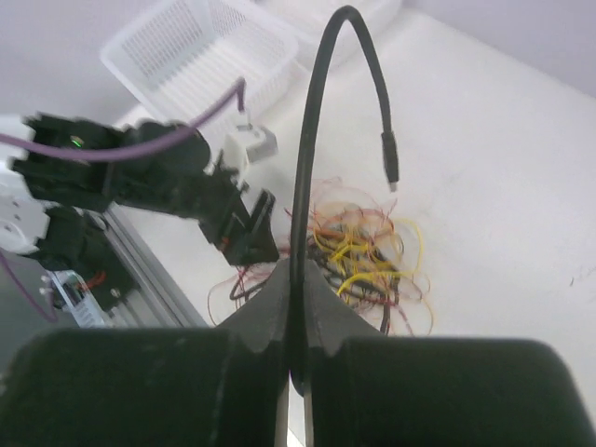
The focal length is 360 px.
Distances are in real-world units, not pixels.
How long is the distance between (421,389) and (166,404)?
21 millimetres

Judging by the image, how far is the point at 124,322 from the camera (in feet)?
1.914

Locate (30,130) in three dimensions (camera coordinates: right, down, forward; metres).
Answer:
(-0.236, -0.080, 0.316)

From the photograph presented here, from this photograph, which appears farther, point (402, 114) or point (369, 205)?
point (402, 114)

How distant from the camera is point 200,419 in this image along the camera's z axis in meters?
0.030

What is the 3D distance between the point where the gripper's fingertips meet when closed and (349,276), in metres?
0.405

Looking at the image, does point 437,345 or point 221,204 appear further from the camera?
point 221,204

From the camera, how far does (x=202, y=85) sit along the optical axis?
76.7 centimetres

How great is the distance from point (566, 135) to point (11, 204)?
2.730ft

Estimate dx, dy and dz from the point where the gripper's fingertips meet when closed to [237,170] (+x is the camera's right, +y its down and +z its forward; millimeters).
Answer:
(-68, -76, 256)

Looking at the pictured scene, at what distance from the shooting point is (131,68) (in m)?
0.751

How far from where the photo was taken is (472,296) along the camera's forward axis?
0.522m

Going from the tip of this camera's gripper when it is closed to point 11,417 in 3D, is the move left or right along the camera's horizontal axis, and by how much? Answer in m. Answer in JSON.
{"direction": "left", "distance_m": 0.022}

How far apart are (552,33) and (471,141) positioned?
0.205 meters

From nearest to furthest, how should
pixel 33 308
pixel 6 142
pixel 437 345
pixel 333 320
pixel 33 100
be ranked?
pixel 437 345, pixel 333 320, pixel 6 142, pixel 33 308, pixel 33 100

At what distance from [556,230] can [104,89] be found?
89.7cm

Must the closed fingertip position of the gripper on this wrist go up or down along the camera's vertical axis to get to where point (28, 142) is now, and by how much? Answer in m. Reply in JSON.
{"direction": "up", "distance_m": 0.084}

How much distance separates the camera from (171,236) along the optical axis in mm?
633

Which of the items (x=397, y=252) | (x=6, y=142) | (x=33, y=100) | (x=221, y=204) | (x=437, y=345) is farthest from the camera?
(x=33, y=100)

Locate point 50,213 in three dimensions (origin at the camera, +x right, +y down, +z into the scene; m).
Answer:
(-0.346, -0.012, 0.500)

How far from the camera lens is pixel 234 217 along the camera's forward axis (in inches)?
16.71

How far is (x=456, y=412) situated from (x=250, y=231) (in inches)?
15.97

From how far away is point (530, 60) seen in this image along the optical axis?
2.136 feet

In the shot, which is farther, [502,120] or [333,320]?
[502,120]

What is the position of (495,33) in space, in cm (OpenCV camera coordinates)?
(36.0, -34.6, 66.1)

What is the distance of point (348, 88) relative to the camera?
2.309 feet

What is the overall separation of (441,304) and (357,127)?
34.3cm
